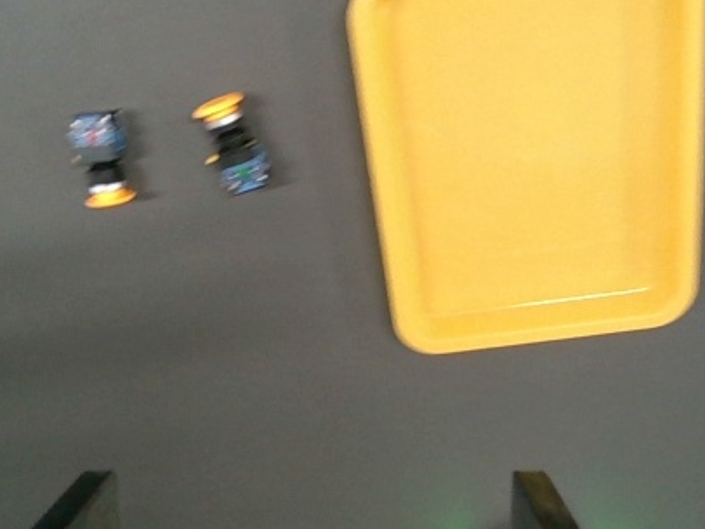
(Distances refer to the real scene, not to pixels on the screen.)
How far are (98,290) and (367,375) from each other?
0.892ft

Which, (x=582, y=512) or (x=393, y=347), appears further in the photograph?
(x=582, y=512)

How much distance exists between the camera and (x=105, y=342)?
2.165ft

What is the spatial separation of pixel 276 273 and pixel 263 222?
1.99 inches

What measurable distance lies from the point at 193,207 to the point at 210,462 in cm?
28.5

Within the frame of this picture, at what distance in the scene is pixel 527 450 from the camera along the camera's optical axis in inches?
27.36

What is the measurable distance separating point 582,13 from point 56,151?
45.6 cm

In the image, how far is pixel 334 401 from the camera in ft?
2.225

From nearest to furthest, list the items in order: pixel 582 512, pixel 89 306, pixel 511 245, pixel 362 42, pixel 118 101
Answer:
pixel 362 42, pixel 118 101, pixel 511 245, pixel 89 306, pixel 582 512

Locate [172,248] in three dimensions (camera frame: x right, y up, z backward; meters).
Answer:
(-0.166, 0.014, -0.618)

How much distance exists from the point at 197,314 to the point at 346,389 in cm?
16.4

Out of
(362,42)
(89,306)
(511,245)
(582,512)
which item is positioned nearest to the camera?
(362,42)

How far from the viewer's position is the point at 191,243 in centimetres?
61.6

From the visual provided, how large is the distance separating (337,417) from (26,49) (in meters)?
0.442

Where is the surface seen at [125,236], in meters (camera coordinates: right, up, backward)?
(-0.208, 0.025, -0.615)

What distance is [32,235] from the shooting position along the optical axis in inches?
24.29

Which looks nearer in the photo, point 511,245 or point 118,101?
point 118,101

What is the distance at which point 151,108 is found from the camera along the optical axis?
0.568m

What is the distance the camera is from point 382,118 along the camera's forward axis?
21.13 inches

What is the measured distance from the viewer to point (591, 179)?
1.896 ft

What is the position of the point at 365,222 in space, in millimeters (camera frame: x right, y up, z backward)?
(11, 37, -602)

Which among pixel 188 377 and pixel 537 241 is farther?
pixel 188 377

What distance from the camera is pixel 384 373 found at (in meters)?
0.663
